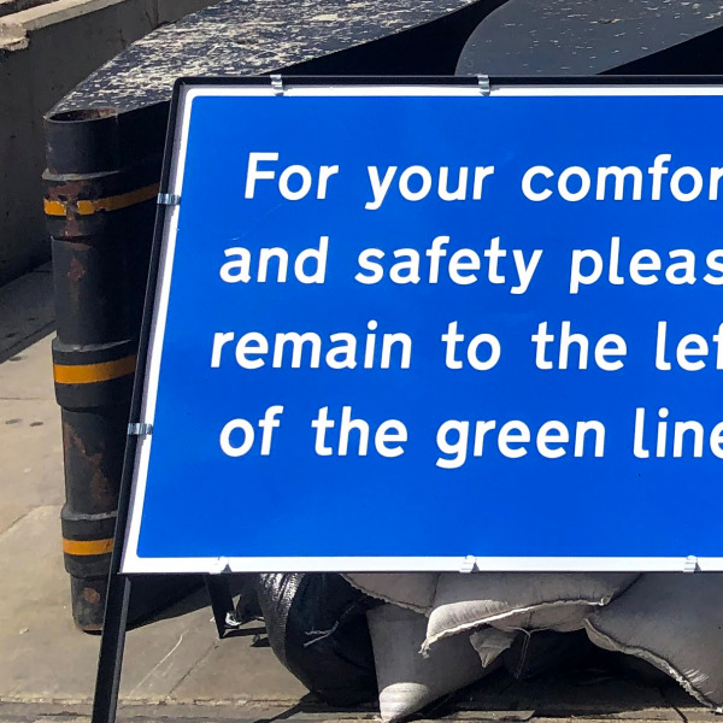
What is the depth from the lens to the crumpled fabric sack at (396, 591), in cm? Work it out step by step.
Opposite edges: (342, 574), (434, 595)
True size across the view ≈ 23.2 cm
Apparent size = √((434 - 342)² + (595 - 574)²) = 94 px
Focal length ≈ 1260 px
Distance = focal length × true size / apparent size = 1260 × 23.2 / 94 = 311.0 cm
